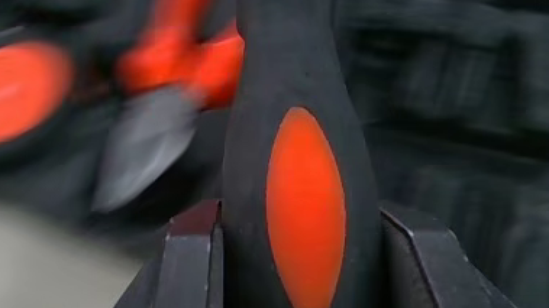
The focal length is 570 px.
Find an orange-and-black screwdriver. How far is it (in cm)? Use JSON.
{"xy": [300, 210], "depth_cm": 7.5}
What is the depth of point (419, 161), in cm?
18.5
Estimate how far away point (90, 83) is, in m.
0.209
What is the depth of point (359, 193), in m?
0.079
